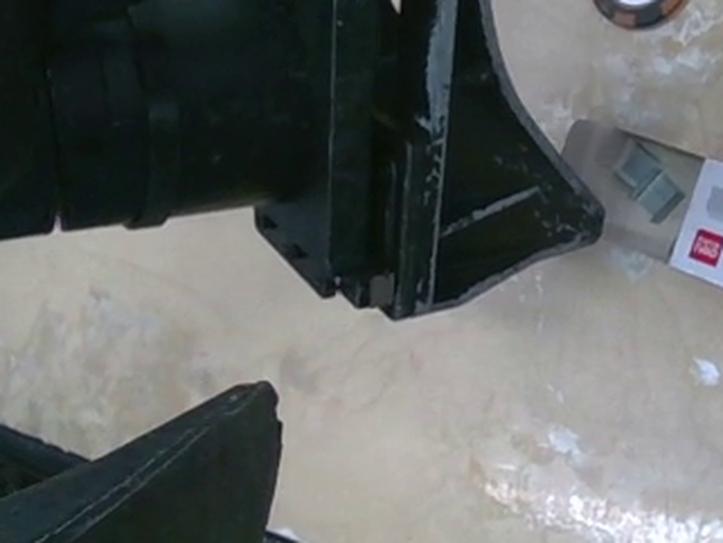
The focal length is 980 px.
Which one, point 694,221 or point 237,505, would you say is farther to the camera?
point 694,221

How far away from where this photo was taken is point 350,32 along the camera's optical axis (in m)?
0.220

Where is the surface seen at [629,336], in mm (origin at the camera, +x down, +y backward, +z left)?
(22, -326, -92)

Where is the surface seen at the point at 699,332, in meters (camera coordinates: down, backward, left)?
(0.020, -0.309, -0.111)

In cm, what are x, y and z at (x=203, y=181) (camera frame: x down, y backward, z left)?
(-2.0, -23.3, 3.4)

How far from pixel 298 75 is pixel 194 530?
0.134 meters

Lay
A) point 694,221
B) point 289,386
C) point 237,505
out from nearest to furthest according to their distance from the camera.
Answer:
point 237,505, point 694,221, point 289,386

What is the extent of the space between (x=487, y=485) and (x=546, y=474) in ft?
0.085

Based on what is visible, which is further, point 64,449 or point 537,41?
point 64,449

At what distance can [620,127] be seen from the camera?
1.087 feet

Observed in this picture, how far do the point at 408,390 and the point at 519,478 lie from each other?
2.33 inches

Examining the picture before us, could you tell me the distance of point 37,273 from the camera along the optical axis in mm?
548

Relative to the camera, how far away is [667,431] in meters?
0.315

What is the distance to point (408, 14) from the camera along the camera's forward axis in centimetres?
23.1

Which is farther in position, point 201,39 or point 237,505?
point 201,39

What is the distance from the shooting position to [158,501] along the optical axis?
0.366 ft

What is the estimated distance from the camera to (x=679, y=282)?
31.5cm

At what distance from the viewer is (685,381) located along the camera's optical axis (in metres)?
0.312

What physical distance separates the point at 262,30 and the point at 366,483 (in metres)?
0.222

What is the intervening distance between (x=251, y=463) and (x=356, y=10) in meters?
0.116

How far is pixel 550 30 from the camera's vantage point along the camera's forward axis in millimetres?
350

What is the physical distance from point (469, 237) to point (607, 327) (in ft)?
0.279

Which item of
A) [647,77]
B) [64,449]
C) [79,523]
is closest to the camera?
[79,523]
